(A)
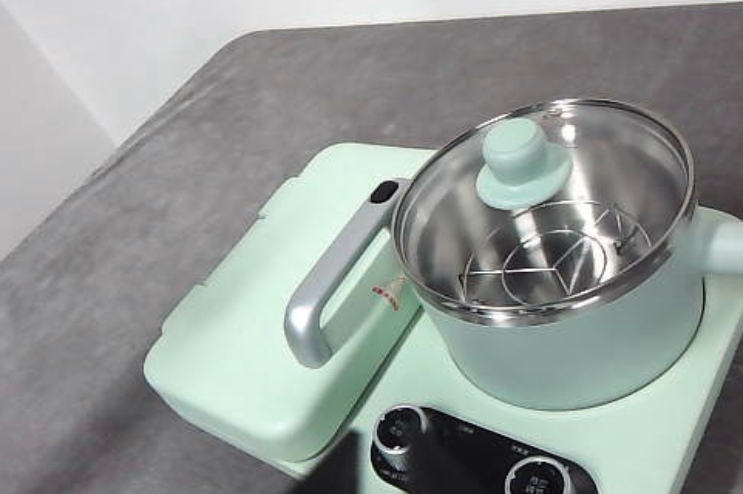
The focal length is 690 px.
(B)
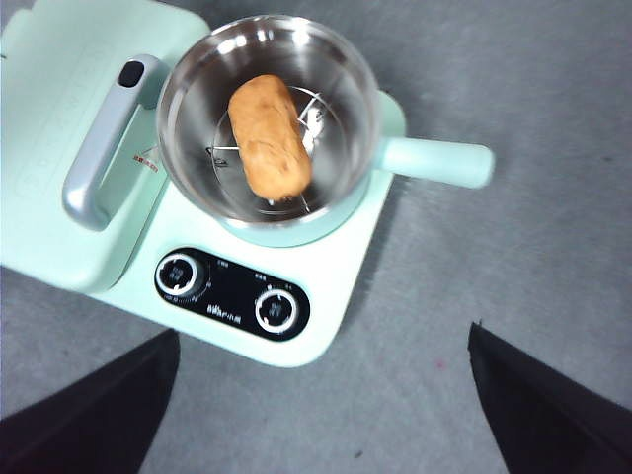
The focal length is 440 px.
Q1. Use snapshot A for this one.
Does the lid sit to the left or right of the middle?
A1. right

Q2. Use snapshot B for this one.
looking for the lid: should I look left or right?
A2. left

